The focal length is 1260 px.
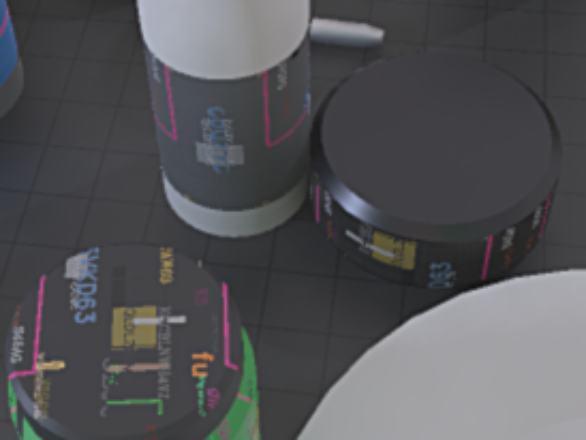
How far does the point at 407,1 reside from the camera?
0.521 m

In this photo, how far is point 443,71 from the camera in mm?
449

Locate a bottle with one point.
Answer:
(227,48)

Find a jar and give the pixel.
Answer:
[140, 419]

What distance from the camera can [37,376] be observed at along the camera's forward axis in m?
0.303

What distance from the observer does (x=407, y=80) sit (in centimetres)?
44.7
